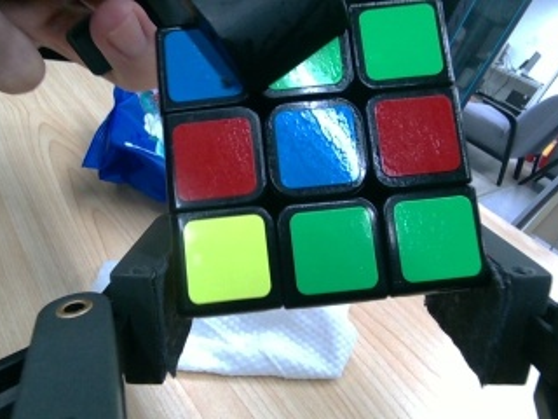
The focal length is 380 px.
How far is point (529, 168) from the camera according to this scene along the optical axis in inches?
133.45

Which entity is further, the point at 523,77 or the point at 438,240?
the point at 523,77

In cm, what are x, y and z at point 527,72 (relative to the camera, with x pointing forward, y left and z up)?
(387.1, -256.3, 141.2)

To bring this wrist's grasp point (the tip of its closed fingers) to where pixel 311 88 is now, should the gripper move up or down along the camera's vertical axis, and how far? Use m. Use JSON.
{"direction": "up", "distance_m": 0.031}

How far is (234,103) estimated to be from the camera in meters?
0.08

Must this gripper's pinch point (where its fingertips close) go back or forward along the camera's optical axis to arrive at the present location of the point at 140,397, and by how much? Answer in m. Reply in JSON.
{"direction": "forward", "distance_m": 0.050}

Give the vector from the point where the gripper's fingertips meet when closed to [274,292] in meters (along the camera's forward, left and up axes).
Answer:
(-0.040, 0.010, -0.009)

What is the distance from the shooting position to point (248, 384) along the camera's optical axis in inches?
7.26

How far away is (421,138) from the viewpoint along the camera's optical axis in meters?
0.07

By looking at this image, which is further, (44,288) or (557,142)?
(557,142)

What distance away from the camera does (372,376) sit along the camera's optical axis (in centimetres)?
21.4

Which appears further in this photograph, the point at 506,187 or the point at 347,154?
the point at 506,187

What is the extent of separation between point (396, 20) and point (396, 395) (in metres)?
0.20

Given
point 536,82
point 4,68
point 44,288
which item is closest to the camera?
point 4,68

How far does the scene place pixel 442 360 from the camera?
244 mm

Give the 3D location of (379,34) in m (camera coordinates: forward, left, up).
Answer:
(0.075, -0.020, 0.035)

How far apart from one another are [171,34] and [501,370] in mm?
92

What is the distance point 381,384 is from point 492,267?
16.5cm

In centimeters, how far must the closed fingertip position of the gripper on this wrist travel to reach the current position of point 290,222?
4.0

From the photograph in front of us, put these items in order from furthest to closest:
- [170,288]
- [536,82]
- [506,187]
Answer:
1. [536,82]
2. [506,187]
3. [170,288]

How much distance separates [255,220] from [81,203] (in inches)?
8.44

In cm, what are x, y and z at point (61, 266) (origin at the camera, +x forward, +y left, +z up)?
(20.3, 11.7, -3.0)

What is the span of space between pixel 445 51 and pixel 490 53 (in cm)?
208.1

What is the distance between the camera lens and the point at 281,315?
217 mm

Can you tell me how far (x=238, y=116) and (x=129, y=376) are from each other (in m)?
0.05

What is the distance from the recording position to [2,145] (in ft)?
0.88

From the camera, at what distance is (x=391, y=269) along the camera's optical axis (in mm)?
72
